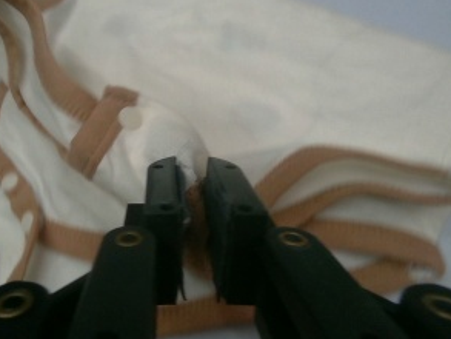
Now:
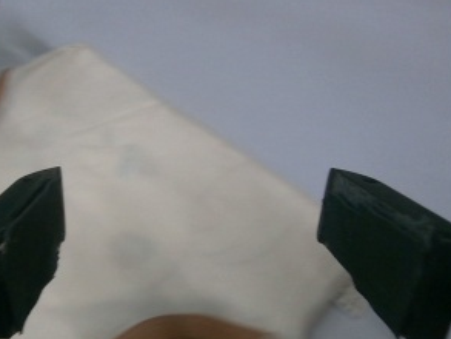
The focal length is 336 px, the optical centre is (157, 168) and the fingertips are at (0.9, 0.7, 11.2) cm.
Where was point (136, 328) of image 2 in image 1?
[284, 164]
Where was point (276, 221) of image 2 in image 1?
[418, 76]
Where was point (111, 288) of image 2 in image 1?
[242, 148]
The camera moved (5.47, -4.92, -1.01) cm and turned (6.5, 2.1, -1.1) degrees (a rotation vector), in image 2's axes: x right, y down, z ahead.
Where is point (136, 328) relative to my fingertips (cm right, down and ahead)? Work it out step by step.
Same point in image 1: (284, 164)
Lens distortion: small
With the camera's turn undone = (284, 164) rotated by (-6.5, -2.1, 1.1) degrees = (270, 204)
Disparity in x = 270 - 136 = 134 px
Pixels from centre = 270 - 157 = 113 px
Depth = (focal length × move right - pixels from centre × move ahead) / disparity = (336 × 5.47 - 113 × (-1.01)) / 134 = (1837.92 - (-114.13)) / 134 = 1952.05 / 134 = 14.6 cm
Right of the camera = (x - centre x) × depth / focal length = (136 - 157) × 14.6 / 336 = -0.9 cm
Down from the camera = (y - centre y) × depth / focal length = (328 - 168) × 14.6 / 336 = 7.0 cm
Offset = (right, down, depth) - fingertips = (-0.9, 7.0, 14.6) - (0.9, 0.7, 11.2) = (-1.8, 6.3, 3.4) cm
Between the fingers? no
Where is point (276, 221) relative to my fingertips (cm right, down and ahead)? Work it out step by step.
Same point in image 1: (418, 76)
Lens distortion: small
With the camera's turn undone = (418, 76) rotated by (-6.5, -2.1, 1.1) degrees = (394, 122)
Disparity in x = 394 - 276 = 118 px
Pixels from centre = 394 - 157 = 237 px
Depth = (focal length × move right - pixels from centre × move ahead) / disparity = (336 × 5.47 - 237 × (-1.01)) / 118 = (1837.92 - (-239.37)) / 118 = 2077.29 / 118 = 17.6 cm
Right of the camera = (x - centre x) × depth / focal length = (276 - 157) × 17.6 / 336 = 6.2 cm
Down from the camera = (y - centre y) × depth / focal length = (221 - 168) × 17.6 / 336 = 2.8 cm
Offset = (right, down, depth) - fingertips = (6.2, 2.8, 17.6) - (0.9, 0.7, 11.2) = (5.3, 2.1, 6.4) cm
Between the fingers? no
